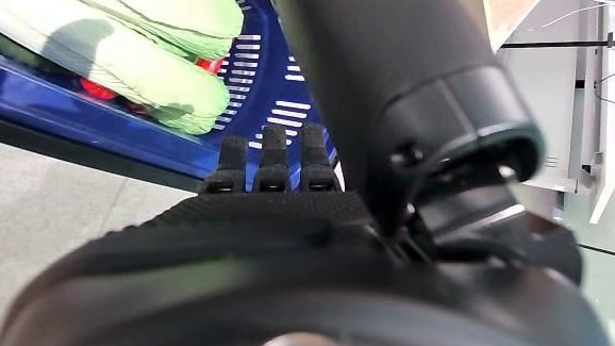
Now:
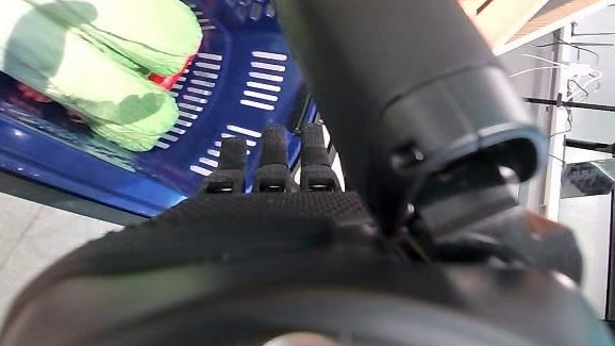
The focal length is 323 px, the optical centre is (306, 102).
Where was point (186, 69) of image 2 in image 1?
[229, 53]
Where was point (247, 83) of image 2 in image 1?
[289, 58]
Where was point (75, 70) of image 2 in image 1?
[132, 63]
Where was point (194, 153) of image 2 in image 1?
[248, 131]
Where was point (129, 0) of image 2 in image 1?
out of view
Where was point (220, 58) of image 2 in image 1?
[259, 37]
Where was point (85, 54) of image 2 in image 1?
[140, 47]
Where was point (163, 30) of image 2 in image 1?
[207, 14]
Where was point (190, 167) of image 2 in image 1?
[249, 144]
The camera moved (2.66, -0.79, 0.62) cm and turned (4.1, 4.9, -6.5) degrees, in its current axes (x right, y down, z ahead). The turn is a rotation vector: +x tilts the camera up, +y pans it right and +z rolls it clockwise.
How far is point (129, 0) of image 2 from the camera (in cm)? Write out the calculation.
Same point in image 1: out of view, so can't triangulate
Depth by eye ≈ 34.6 cm
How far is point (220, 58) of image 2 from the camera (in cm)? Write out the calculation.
Same point in image 1: (259, 37)
Lens distortion: small
With the camera's turn undone = (259, 37) rotated by (-4.1, -4.9, 6.5) degrees = (238, 53)
Disparity in x = 238 − 220 = 18 px
Pixels from centre = 238 − 306 = -68 px
Depth = (focal length × move right − pixels from centre × move ahead) ÷ disparity = (323 × 2.66 − (-68) × 0.62) ÷ 18 = (859.18 − (-42.16)) ÷ 18 = 901.34 ÷ 18 = 50.1 cm
